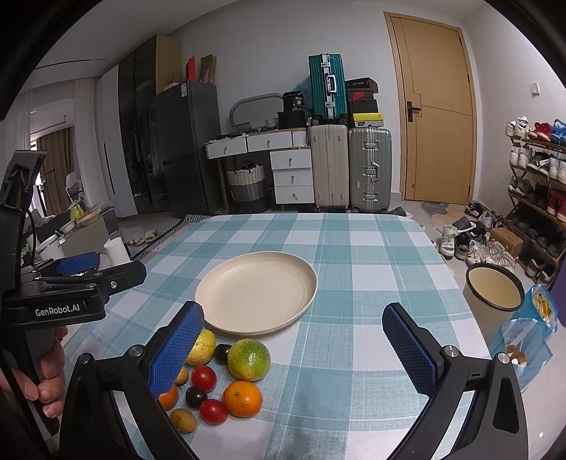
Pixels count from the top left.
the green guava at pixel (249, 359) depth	19 centimeters
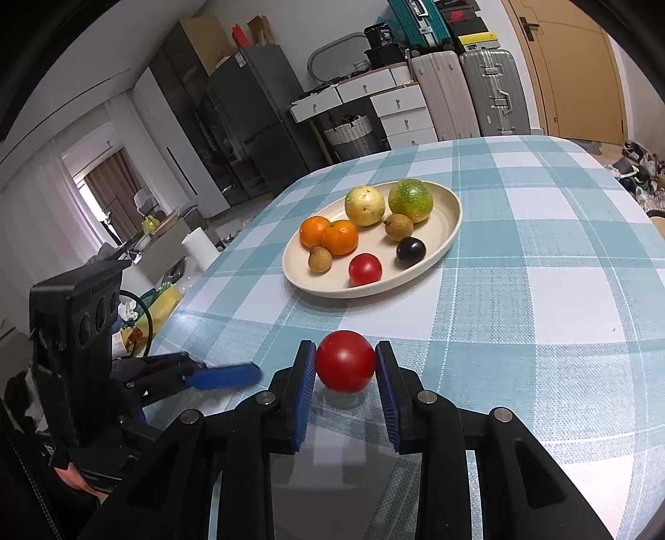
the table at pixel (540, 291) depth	15 centimeters
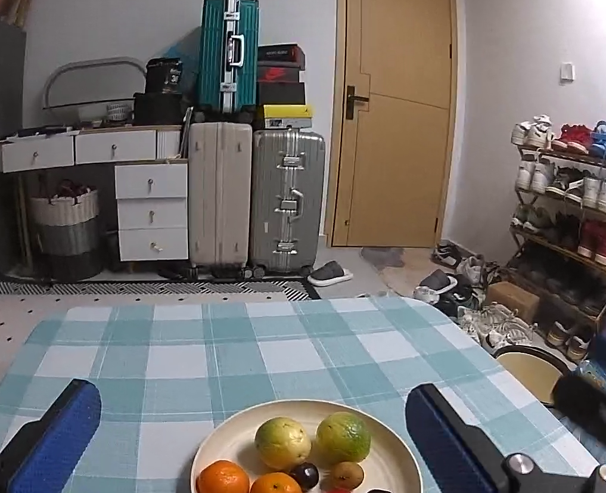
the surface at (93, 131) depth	141 centimeters
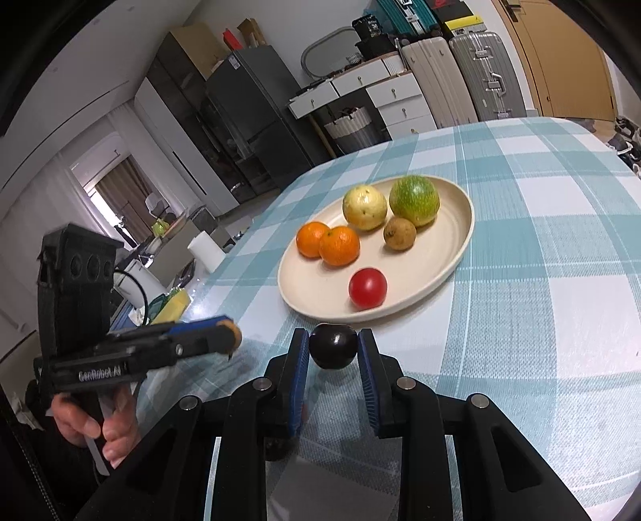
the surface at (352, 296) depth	18 centimeters
